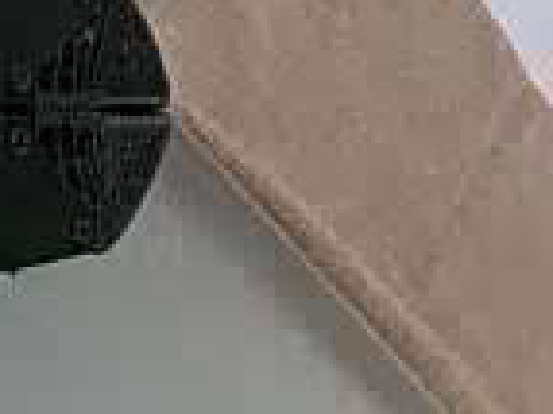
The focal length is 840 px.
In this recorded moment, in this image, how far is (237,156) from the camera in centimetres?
35.0

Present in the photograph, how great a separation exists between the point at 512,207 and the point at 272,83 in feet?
0.56

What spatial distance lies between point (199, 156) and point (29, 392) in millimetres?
103

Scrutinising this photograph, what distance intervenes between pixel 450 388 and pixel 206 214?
0.16 metres

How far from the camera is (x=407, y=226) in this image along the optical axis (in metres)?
0.41

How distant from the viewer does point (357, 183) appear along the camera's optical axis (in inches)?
15.47

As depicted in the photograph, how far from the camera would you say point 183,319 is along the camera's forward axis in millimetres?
334

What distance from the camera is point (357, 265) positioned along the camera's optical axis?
1.262ft

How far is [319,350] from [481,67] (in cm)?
19.1

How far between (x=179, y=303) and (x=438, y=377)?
0.472 ft

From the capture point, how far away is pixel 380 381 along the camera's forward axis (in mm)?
392

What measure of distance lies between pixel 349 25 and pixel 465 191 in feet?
0.36

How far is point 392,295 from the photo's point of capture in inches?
15.54

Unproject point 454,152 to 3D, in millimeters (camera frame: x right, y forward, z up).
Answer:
(94, 436, 28)

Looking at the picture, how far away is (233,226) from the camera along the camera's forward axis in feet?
1.15

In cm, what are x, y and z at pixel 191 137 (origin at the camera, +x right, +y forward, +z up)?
(-3.2, 34.1, 2.8)

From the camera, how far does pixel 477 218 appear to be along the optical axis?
43.9 cm

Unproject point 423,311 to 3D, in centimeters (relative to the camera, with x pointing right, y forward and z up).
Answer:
(7.1, 40.7, -5.0)
